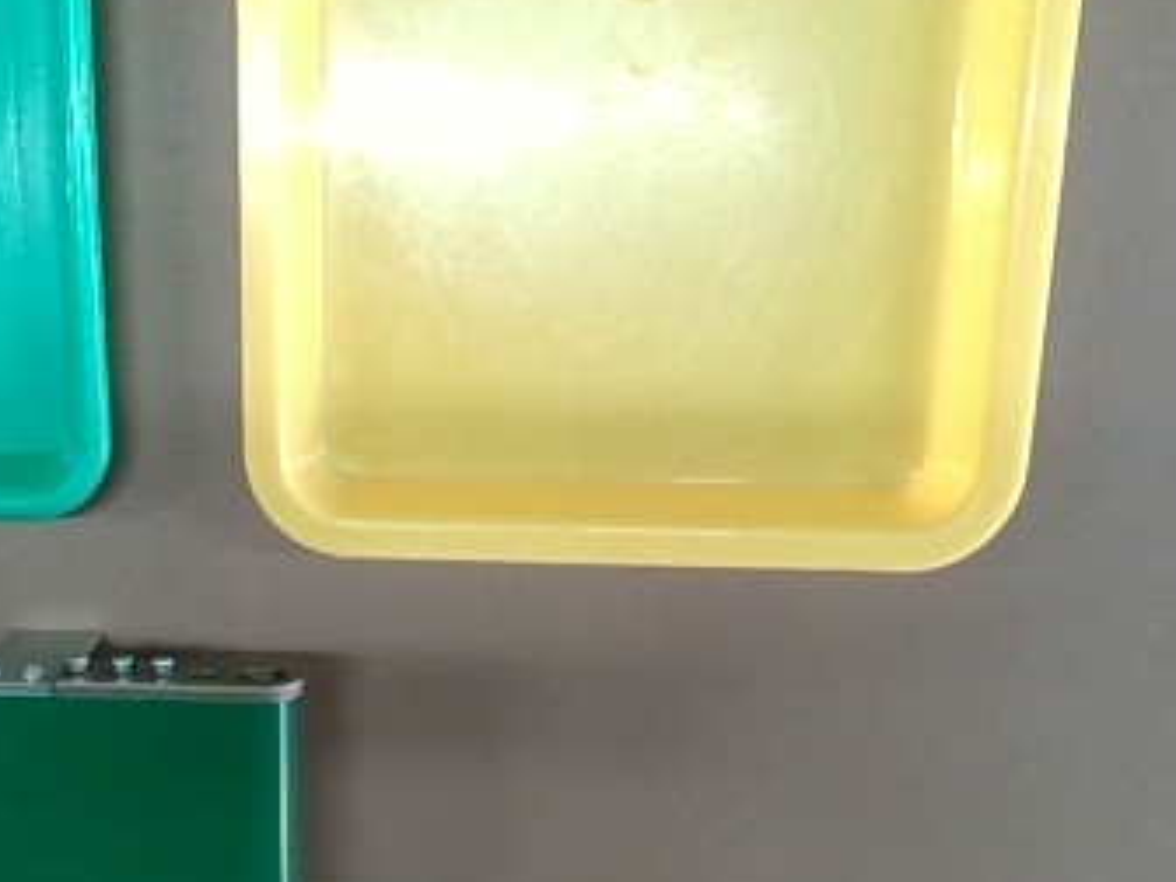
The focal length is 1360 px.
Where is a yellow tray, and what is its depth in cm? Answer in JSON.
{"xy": [659, 40], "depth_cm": 45.1}
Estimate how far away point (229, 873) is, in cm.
46.2
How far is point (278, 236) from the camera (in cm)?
45.3
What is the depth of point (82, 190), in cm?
46.1
